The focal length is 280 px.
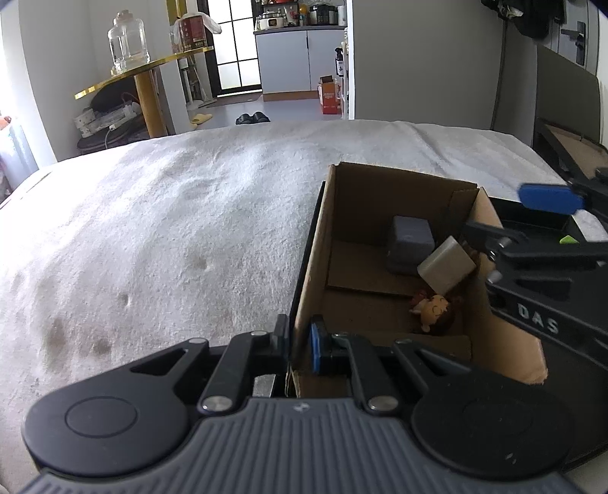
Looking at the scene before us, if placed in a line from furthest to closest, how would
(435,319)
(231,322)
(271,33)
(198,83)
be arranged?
(198,83) → (271,33) → (231,322) → (435,319)

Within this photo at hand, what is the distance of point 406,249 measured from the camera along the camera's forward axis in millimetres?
233

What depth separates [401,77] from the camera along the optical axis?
1.183m

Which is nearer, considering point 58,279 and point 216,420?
point 216,420

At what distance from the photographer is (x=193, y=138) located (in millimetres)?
622

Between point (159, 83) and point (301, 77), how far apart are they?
1377 millimetres

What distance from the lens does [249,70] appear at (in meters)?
2.482

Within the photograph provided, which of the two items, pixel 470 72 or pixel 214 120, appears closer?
pixel 470 72

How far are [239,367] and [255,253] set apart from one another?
0.228 m

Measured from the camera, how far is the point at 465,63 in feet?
3.424

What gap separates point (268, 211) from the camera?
0.360 meters

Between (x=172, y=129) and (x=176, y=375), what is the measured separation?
1732mm

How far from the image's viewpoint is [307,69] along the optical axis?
2.102 metres

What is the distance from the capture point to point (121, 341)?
0.754 ft

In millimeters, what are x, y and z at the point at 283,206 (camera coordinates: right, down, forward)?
(-21, -61, 367)

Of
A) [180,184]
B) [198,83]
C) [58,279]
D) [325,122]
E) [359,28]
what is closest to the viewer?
[58,279]

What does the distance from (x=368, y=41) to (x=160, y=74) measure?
43.63 inches

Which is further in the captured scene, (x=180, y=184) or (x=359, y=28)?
(x=359, y=28)

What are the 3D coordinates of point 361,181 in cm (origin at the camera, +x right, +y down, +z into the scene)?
(5.5, -6.3, 23.9)

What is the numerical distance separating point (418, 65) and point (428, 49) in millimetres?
111

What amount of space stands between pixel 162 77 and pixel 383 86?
3.926 ft

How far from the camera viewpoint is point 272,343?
0.334 feet

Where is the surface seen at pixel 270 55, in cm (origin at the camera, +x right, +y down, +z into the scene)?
(-25.3, -173.2, 203.1)
